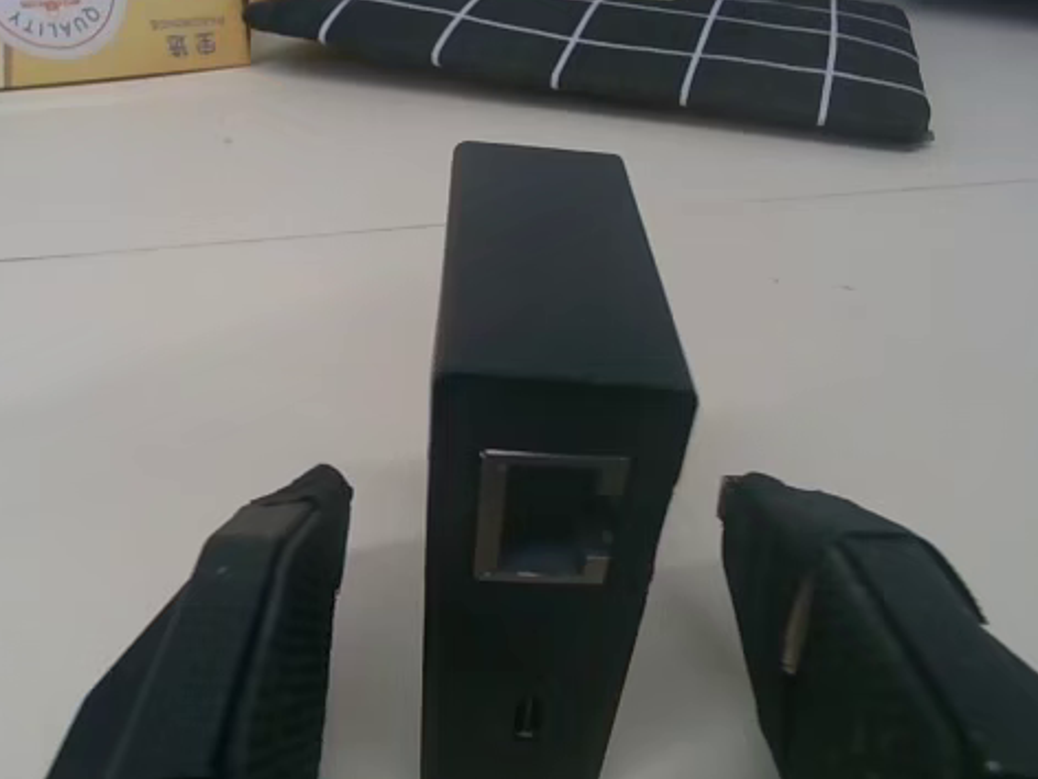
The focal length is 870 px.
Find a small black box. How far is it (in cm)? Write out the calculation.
Position in the image: (561, 381)
Endpoints: (429, 468), (673, 483)
Span in the image = √((673 - 429)² + (483 - 468)²) = 244 px
Physical span ≈ 2.1 cm
Depth = focal length · physical span / span in the image = 870 · 2.1 / 244 = 7.5 cm
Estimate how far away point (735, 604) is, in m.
0.100
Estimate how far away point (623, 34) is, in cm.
28.2
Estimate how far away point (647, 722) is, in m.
0.101
